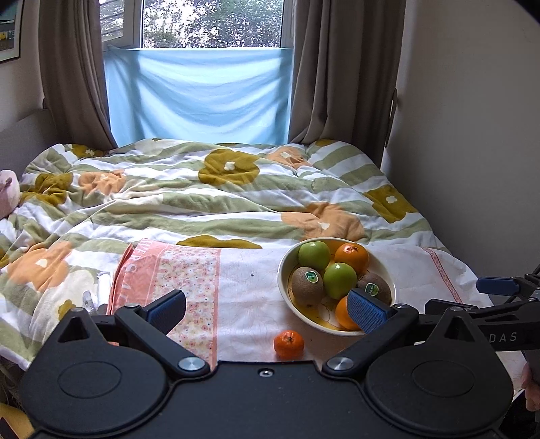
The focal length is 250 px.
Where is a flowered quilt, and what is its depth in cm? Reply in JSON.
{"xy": [88, 203], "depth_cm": 84.2}
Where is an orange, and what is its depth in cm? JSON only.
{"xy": [342, 320], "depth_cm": 32.8}
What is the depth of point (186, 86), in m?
1.283
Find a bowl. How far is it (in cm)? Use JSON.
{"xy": [317, 314], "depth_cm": 36.2}
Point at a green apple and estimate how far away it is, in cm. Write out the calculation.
Location: (340, 279)
Edges: (326, 292), (351, 267)
Span in the image = sqrt((351 - 326)**2 + (292 - 267)**2) = 35 px
Real span ~ 5.4 cm
Distance from the camera = focal length * real span / span in the image = 250 * 5.4 / 35 = 38.6 cm
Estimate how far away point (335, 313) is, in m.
0.340
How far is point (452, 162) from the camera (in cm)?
87.9
